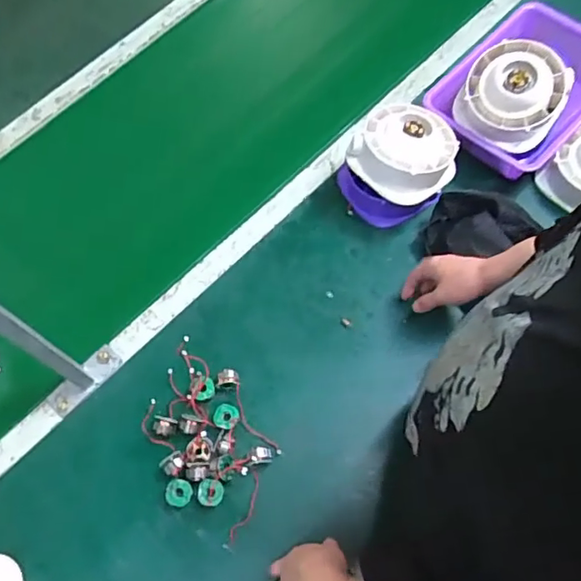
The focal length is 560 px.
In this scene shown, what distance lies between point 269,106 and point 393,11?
30.7 cm

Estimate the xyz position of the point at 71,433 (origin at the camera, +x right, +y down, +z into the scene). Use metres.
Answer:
(-0.290, 0.189, 0.733)

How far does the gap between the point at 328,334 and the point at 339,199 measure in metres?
0.213

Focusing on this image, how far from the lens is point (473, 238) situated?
751 millimetres

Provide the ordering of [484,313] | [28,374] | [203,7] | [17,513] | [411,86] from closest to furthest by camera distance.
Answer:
[484,313] < [17,513] < [28,374] < [411,86] < [203,7]

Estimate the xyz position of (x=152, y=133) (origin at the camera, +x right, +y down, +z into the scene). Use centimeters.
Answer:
(-24.9, -28.2, 101.7)

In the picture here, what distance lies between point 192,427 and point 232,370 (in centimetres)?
8.9

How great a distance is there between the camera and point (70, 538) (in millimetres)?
679

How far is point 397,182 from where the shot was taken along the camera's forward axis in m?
0.773

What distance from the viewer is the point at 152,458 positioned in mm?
700

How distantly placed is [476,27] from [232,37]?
0.423 m

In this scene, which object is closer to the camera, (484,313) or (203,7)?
(484,313)

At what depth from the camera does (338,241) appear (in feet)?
2.746

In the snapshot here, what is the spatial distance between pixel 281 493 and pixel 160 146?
2.172 feet

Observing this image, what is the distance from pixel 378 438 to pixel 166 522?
28.4cm

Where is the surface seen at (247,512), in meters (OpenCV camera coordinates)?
(-0.052, 0.272, 0.679)

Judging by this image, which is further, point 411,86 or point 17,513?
point 411,86

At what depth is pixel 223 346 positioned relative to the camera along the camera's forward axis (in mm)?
757

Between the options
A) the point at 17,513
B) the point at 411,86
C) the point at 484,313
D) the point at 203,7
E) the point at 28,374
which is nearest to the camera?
the point at 484,313

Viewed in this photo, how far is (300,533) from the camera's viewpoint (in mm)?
672

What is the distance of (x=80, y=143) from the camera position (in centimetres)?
98.8

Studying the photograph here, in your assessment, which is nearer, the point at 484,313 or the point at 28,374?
the point at 484,313

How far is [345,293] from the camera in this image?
31.50 inches
